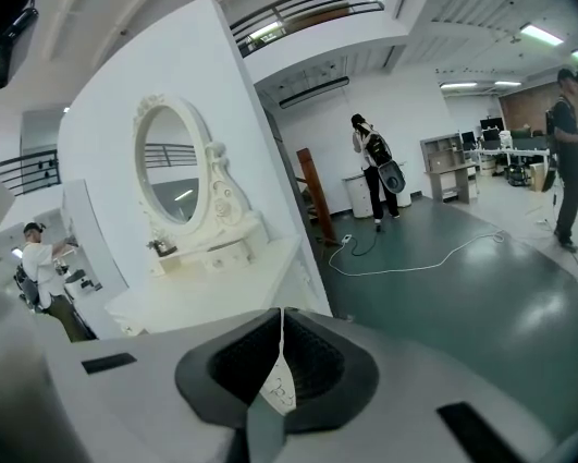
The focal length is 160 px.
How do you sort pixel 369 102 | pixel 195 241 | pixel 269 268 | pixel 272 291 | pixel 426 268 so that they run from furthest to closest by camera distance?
pixel 369 102
pixel 426 268
pixel 195 241
pixel 269 268
pixel 272 291

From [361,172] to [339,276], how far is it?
6.431 ft

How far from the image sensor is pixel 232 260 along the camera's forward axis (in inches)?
18.13

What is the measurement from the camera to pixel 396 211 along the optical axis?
2174mm

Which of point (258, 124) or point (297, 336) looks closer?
point (297, 336)

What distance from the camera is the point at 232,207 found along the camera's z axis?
0.580 m

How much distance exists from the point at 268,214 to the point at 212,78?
0.580 metres

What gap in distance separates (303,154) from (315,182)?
35.7cm

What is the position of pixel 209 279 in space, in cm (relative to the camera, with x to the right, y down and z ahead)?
(-24.5, 15.0, 47.0)

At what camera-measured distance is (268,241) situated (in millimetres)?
606

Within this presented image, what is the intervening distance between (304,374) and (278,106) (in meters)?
3.528

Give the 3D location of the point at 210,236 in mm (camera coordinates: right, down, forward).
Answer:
(-324, 24, 639)

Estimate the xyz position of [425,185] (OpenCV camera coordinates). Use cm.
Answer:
(259.3, -84.5, 254.7)

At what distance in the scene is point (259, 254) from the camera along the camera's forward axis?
0.528 m

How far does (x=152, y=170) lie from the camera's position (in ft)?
2.194

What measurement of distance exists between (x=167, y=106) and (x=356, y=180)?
2517 mm

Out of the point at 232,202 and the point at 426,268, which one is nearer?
the point at 232,202

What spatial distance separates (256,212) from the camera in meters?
0.589

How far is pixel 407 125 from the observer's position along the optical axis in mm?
2291

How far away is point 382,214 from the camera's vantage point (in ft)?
7.148

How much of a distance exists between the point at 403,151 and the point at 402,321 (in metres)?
2.947

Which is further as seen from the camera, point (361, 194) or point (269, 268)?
point (361, 194)

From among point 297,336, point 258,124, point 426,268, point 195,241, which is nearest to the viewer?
point 297,336
